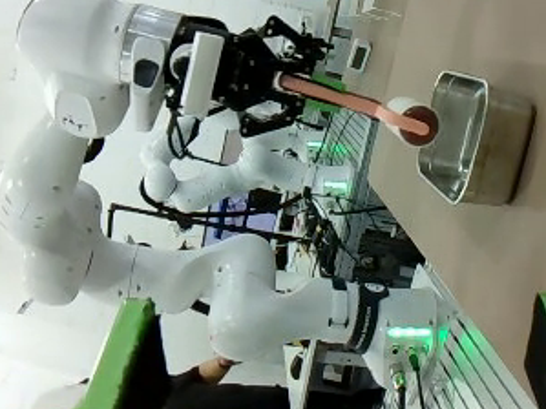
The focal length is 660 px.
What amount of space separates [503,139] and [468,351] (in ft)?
1.67

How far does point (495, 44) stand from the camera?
0.73 metres

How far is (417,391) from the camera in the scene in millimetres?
1114

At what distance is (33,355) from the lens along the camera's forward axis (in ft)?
13.11

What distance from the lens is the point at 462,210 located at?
0.75 metres

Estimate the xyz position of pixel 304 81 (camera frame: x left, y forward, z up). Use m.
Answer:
(-0.031, 0.677, 0.127)

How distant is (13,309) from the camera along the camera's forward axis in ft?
14.34

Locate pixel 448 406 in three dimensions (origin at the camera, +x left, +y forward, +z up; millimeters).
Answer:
(-280, 1031, -338)

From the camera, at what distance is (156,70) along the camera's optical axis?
64.1 centimetres

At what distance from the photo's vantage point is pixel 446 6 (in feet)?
3.15

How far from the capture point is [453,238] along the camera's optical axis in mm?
760

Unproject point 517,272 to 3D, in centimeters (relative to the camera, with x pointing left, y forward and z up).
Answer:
(-22.4, 58.0, -6.7)

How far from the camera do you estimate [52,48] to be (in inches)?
26.19
